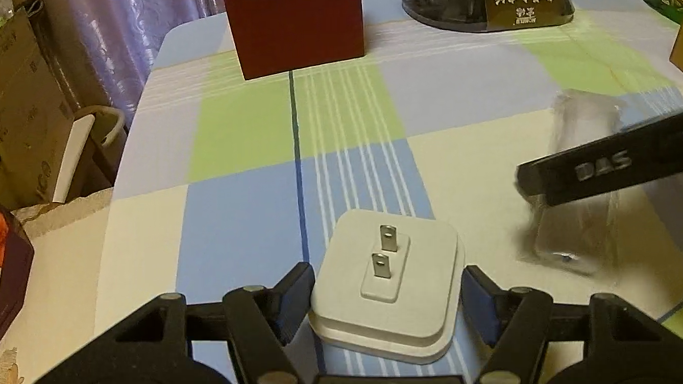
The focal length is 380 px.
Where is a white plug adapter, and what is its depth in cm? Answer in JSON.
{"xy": [388, 281], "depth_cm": 14.2}
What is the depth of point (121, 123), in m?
1.128
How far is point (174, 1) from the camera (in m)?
1.029
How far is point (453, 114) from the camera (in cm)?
26.2
